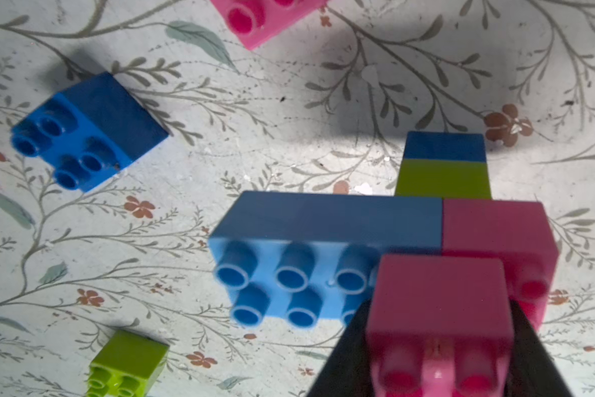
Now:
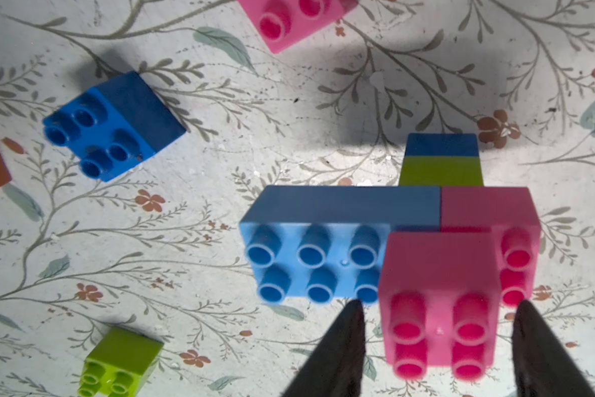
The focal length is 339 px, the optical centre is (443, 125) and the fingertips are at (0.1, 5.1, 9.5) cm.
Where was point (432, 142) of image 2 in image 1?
[433, 144]
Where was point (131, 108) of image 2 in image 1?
[107, 112]
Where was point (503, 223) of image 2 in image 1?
[514, 248]
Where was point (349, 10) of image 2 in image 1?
out of view
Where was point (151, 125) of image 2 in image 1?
[130, 130]
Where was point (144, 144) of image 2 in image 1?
[120, 153]
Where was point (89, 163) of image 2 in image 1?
[63, 174]
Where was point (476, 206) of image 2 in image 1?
[483, 224]
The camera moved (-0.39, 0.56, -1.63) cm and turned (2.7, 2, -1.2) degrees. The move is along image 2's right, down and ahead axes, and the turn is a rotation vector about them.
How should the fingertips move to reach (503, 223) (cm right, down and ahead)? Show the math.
In image 1: (514, 248)
Lens distortion: small
Without the rotation = (514, 248) rotated by (-2.7, -2, 1.2) degrees = (500, 267)
Disparity in y = 267 - 223 = 44 px
Pixels from centre = 267 - 125 = 142 px
Depth = (focal length * move down - pixels from centre * move ahead) / disparity = (339 * 0.56 - 142 * (-1.63)) / 44 = (189.84 - (-231.46)) / 44 = 421.3 / 44 = 9.6 cm
Right of the camera: about 1.7 cm
Down from the camera: about 2.6 cm
From the fingertips = (right, down, depth) - fingertips = (1.7, 2.6, 9.6) - (0.1, 5.1, 9.5) = (1.6, -2.5, 0.1) cm
Between the fingers? no
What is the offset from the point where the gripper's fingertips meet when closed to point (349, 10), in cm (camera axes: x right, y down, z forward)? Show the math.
In image 1: out of view, so can't triangulate
Estimated depth: about 12.3 cm
Right of the camera: about -3.4 cm
Down from the camera: about -3.9 cm
From the fingertips = (right, down, depth) - fingertips = (-3.4, -3.9, 12.3) - (0.1, 5.1, 9.5) = (-3.5, -9.0, 2.8) cm
Between the fingers? no
